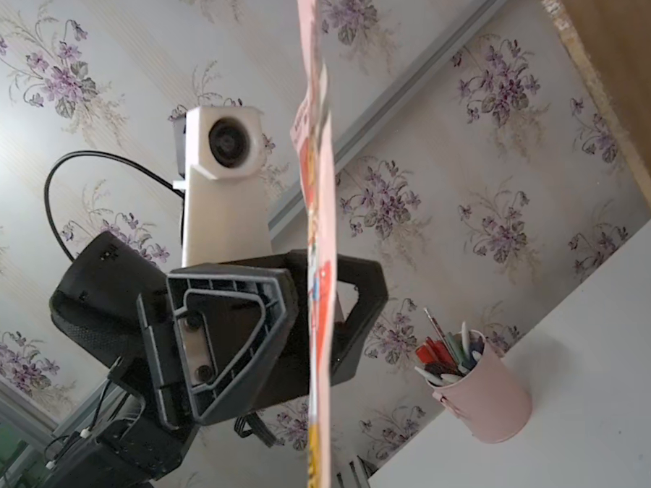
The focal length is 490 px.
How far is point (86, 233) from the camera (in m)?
0.670
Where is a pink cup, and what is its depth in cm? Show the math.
Location: (486, 397)
Endpoints: (463, 421), (513, 376)
Span in the image = sqrt((513 - 463)^2 + (421 - 376)^2) = 67 px
Physical span ≈ 8.4 cm
Distance from the camera = focal length * physical span / span in the image = 490 * 8.4 / 67 = 61.4 cm
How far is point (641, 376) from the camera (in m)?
0.566
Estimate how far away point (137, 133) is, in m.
0.644
